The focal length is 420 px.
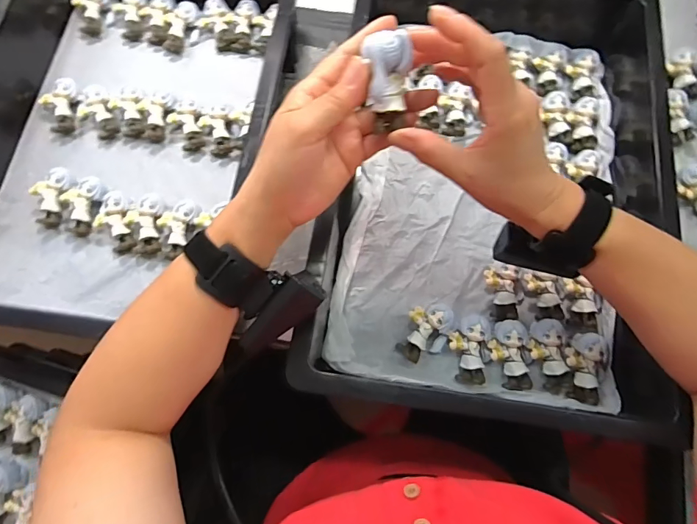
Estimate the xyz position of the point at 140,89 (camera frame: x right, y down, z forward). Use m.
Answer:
(-0.227, -0.188, 0.456)

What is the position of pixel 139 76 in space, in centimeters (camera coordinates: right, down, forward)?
(-23.5, -20.8, 47.1)

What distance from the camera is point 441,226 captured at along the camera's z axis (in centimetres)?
43.1

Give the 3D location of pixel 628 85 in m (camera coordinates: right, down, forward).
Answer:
(0.300, -0.189, 0.449)

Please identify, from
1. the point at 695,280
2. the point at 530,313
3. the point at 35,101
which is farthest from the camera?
the point at 35,101

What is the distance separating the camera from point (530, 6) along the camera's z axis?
47.6cm

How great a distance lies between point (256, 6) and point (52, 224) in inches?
12.98

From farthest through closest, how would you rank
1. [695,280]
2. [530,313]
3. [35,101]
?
[35,101]
[530,313]
[695,280]

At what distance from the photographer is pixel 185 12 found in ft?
1.585

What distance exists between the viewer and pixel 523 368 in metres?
0.372

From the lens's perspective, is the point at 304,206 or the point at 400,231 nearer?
the point at 304,206

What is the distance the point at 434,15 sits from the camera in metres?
0.239

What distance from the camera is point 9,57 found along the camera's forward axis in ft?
1.535

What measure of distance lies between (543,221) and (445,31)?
0.140 metres

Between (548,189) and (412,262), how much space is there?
16.6cm

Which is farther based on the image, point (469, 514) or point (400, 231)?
point (400, 231)

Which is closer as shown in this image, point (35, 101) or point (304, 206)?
point (304, 206)

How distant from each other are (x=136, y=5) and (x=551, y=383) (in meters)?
0.603

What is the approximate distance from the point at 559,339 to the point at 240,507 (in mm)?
401

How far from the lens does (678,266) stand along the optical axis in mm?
269

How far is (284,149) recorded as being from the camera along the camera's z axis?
25.0 cm

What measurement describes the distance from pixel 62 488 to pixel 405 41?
1.093 feet

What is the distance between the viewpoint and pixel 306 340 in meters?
0.324
